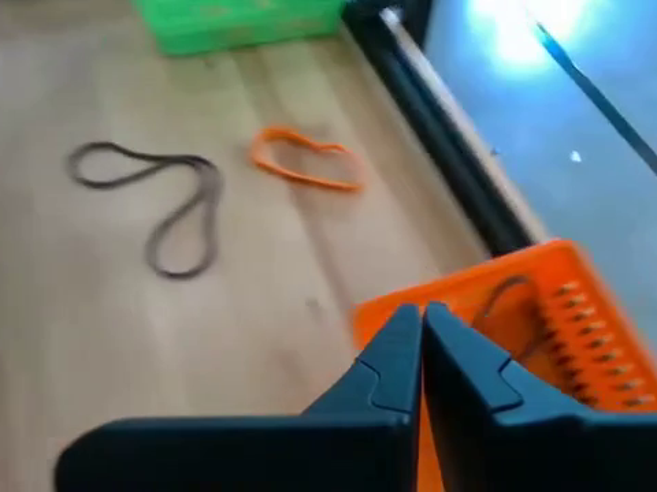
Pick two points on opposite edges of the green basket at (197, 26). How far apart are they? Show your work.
Actual size ≈ 13.1 cm
Edge pixels: (149, 28), (337, 28)
Apparent size = 337 - 149 = 188 px
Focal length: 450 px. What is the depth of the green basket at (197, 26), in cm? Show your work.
Depth = focal length · actual size / apparent size = 450 · 13.1 / 188 = 31.4 cm
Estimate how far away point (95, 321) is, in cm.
21.4
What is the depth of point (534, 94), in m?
1.696
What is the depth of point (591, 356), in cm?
20.6
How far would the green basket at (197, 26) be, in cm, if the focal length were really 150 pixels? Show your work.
Depth = focal length · actual size / apparent size = 150 · 13.1 / 188 = 10.5 cm
